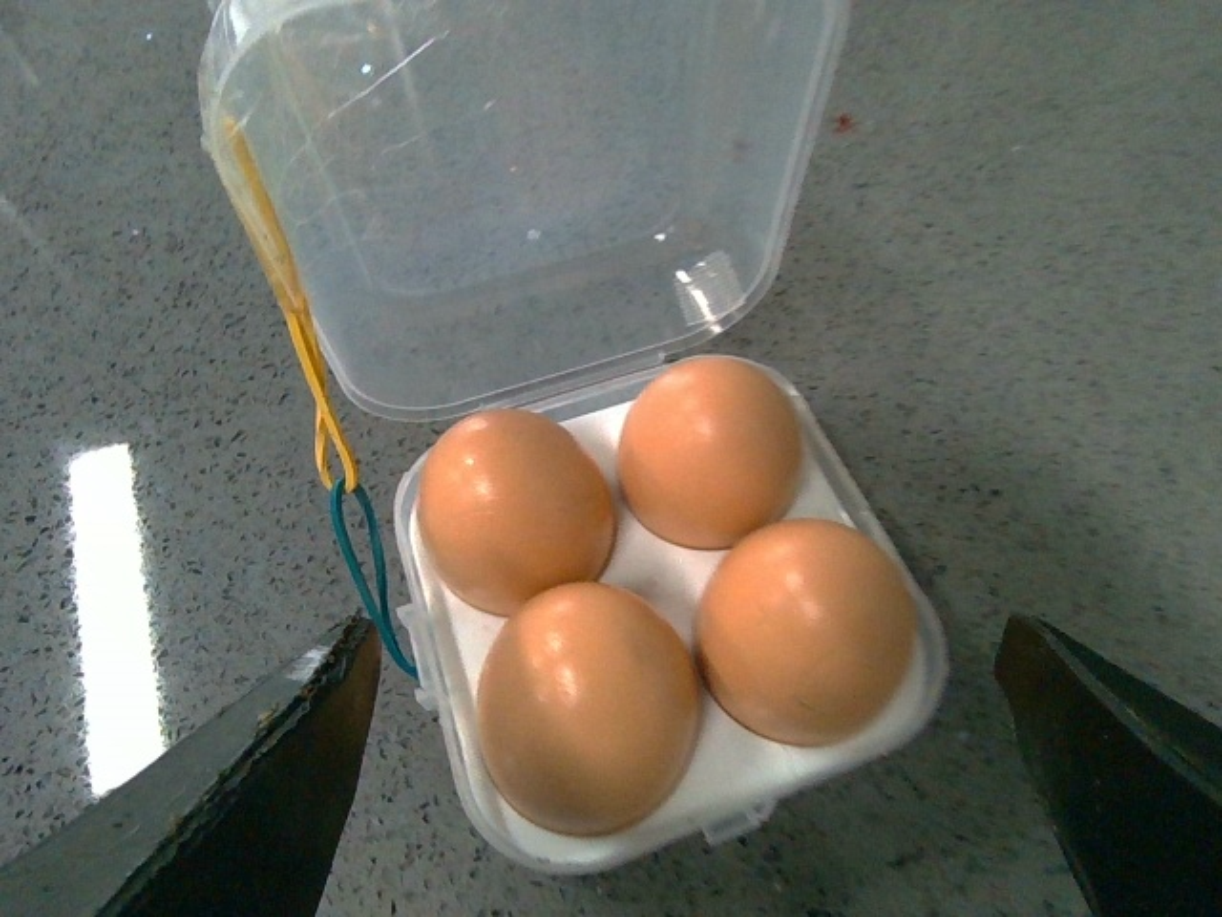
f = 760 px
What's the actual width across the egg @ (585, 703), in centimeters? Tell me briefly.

The estimated width of the egg @ (585, 703) is 4.2 centimeters.

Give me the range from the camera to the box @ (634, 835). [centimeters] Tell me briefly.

From the viewpoint of this photo, the box @ (634, 835) is 13.8 centimeters away.

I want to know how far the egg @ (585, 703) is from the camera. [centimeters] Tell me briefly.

From where the picture was taken, the egg @ (585, 703) is about 12.7 centimeters away.

